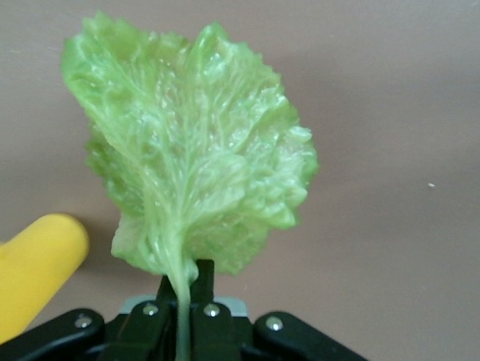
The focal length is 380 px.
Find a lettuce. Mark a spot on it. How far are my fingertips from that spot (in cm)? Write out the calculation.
Where the fingertips would meet: at (192, 282), depth ≈ 16.4 cm
Lettuce: at (202, 154), depth ≈ 14.4 cm
Ahead = object depth - fingertip depth = 14.4 - 16.4 = -2.0 cm
Right of the fingertips ≈ 0.5 cm
Down from the fingertips ≈ -5.6 cm
Total distance = √(ahead² + right² + down²) = √((-2.0)² + 0.5² + (-5.6)²) = 6.0 cm
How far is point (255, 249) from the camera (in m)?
0.17
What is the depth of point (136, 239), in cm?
15.0
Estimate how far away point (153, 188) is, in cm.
14.1
